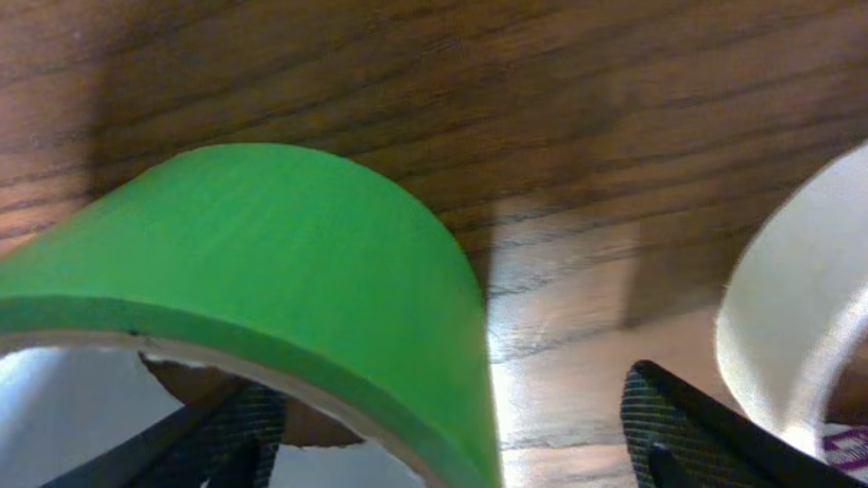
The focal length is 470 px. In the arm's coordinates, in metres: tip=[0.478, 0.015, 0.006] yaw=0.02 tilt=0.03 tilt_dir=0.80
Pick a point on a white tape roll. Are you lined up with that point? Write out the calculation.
White tape roll: at (825, 272)
Where the gripper would land: (448, 345)
Offset right in the image ≈ 0.065 m
Offset up in the image ≈ 0.031 m
Image right, in the arm's axes = (cos(yaw), sin(yaw)) = (cos(0.02), sin(0.02)) = (1.000, 0.020)
Image up, in the arm's axes = (-sin(yaw), cos(yaw)) = (-0.020, 1.000)
Move = offset right × image right + offset up × image up = 0.065 × (1.000, 0.020) + 0.031 × (-0.020, 1.000) = (0.064, 0.032) m
New position = tip + move = (0.478, 0.015) + (0.064, 0.032) = (0.542, 0.047) m
Distance to move = √(0.064² + 0.032²) = 0.072 m
Lined up (within 0.02 m)? 0.072 ≥ 0.02, so no
